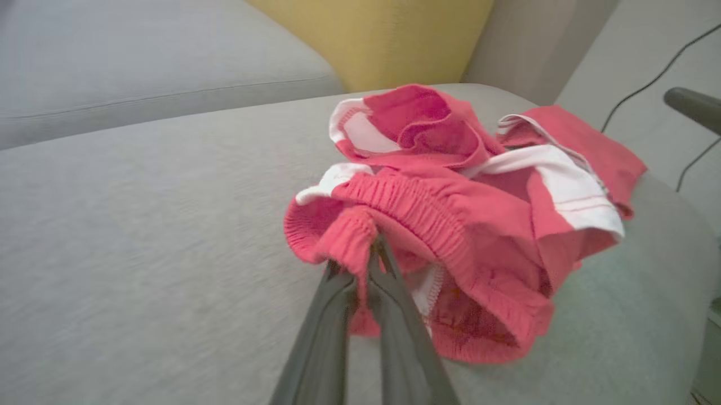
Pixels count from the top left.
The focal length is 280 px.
From the camera's point of view, how much farther is point (86, 307) than the garment at (479, 214) in cm? No need to be exact. Tell me briefly.

About 2 centimetres.

Of the two, point (363, 216) and point (642, 49), which one is farther back? Tell me briefly.

My answer is point (642, 49).

Give me the direct distance from the garment at (479, 214) to point (315, 103). Report lengths in cm. No need to be exact. Tell me briefly.

Around 30 centimetres.

Point (105, 111) is how far from the camera in cm? No need to be exact. Tell me briefly.

It's roughly 35 centimetres from the lens.

Guess how far point (315, 103) is from the lens. Report lengths in cm. No need to be exact. Tell me briefly.

That's 36 centimetres.

